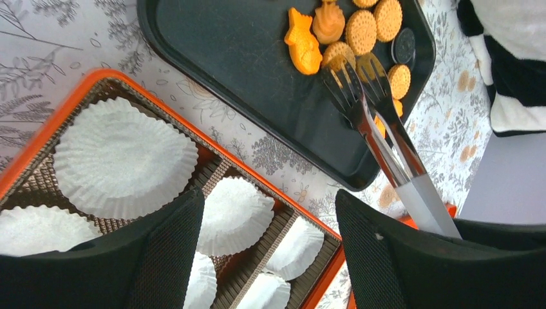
<question>If the dark round cookie seen at 404,45 and the fish-shaped cookie seen at 302,48 were packed in a box in reverse order from how the photo shows them, which side would the fish-shaped cookie seen at 302,48 be on, right or left?</question>
<answer>right</answer>
<question>In the camera image, the dark round cookie seen at 404,45 is absent from which side of the fish-shaped cookie seen at 302,48: right or left?</question>
<answer>left</answer>
